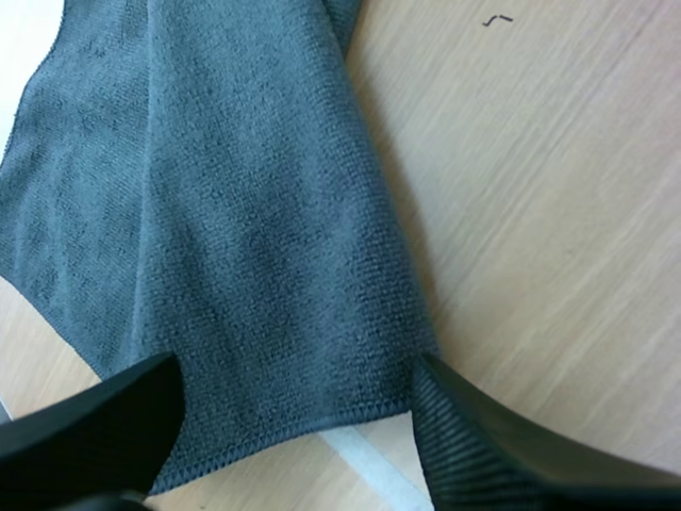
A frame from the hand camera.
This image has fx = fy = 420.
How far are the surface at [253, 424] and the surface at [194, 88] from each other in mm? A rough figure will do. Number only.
136
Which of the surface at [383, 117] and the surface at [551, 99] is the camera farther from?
surface at [383, 117]
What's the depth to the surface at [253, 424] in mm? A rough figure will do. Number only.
149
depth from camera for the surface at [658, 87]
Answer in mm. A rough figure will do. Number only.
118
